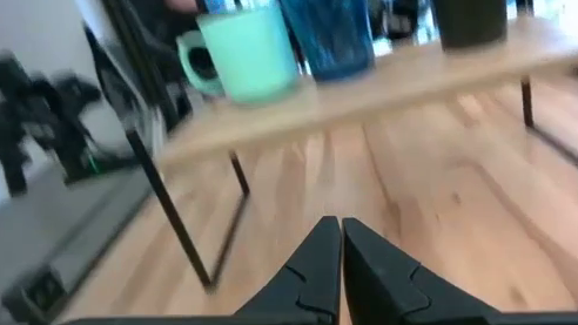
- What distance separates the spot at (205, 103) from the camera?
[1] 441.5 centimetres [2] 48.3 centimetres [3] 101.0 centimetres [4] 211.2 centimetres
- 2
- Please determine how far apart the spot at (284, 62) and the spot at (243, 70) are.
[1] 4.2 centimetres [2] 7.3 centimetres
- 1
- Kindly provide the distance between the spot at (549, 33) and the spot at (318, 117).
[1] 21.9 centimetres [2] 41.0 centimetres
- 1
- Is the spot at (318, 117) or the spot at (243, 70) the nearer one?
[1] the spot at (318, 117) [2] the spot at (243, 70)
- 1
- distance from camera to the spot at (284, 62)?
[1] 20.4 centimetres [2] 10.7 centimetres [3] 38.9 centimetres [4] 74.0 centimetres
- 3
